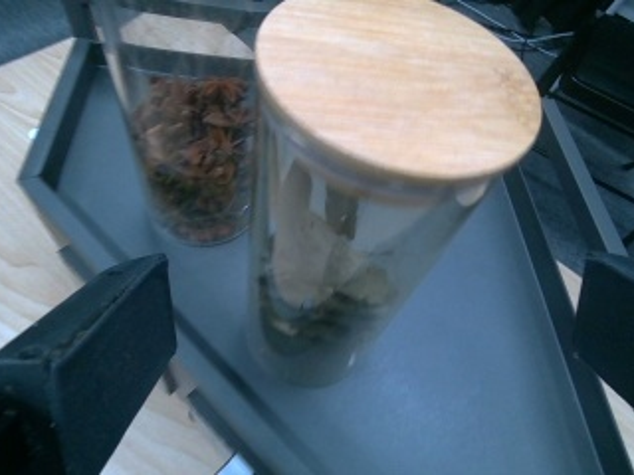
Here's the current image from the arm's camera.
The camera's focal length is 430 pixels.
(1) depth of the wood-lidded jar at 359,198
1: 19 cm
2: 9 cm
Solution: 2
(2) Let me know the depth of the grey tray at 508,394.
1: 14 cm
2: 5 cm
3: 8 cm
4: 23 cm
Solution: 4
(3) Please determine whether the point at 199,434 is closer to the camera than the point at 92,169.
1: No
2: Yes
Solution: 1
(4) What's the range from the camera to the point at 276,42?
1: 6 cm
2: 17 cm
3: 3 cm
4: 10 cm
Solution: 4
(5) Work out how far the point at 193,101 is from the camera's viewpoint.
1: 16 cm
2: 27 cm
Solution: 1
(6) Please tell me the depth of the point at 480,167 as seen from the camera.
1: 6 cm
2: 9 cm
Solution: 2
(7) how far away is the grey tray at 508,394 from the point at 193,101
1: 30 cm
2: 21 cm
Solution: 2
